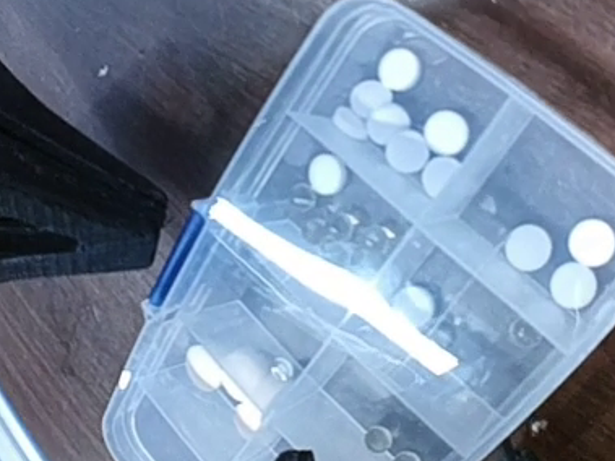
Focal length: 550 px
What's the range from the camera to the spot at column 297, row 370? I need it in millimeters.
Looks like 112 millimeters.
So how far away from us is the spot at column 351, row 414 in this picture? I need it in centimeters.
10.7 centimeters or so.
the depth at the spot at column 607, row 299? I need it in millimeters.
84 millimeters from the camera.
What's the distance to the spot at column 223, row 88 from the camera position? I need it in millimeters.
It's roughly 130 millimeters from the lens.
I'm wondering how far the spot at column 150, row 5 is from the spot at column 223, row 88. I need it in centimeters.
~4.1 centimeters
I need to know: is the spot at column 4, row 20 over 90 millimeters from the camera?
yes
